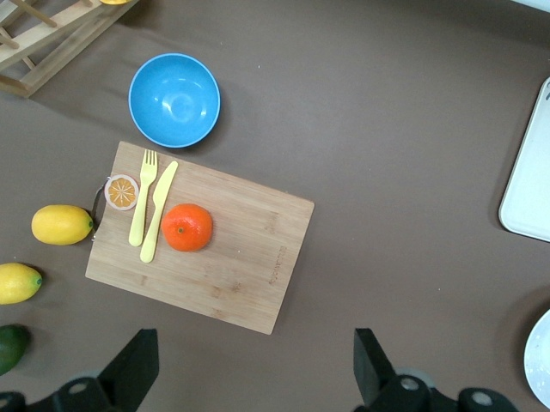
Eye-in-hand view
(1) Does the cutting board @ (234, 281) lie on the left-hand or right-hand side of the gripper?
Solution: Left.
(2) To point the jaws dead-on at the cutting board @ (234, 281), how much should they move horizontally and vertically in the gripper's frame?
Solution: Left 6.4 cm, down 9.3 cm.
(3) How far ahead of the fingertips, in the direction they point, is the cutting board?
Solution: Approximately 39.0 cm.
